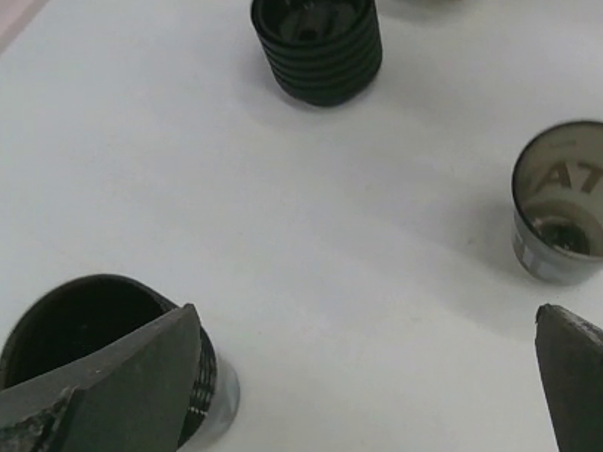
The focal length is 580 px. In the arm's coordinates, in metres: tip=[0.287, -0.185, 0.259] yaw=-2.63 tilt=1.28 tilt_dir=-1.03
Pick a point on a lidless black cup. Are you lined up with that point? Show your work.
Lidless black cup: at (316, 27)
Where the gripper would land if lowered straight down: (409, 428)
Error right in the picture ≈ -0.056 m
Error up in the picture ≈ 0.274 m
Picture right, in the arm's axes = (cos(yaw), sin(yaw)) = (cos(-2.63), sin(-2.63)) = (-0.872, -0.490)
Picture up, in the arm's axes = (-sin(yaw), cos(yaw)) = (0.490, -0.872)
Move = error right * picture right + error up * picture up = -0.056 * (-0.872, -0.490) + 0.274 * (0.490, -0.872) = (0.183, -0.211) m
Target = tip + move = (0.287, -0.185) + (0.183, -0.211) = (0.470, -0.396) m
Distance to move = sqrt(0.183^2 + (-0.211)^2) = 0.279 m
Lined up (within 0.02 m)? 0.279 >= 0.02, so no
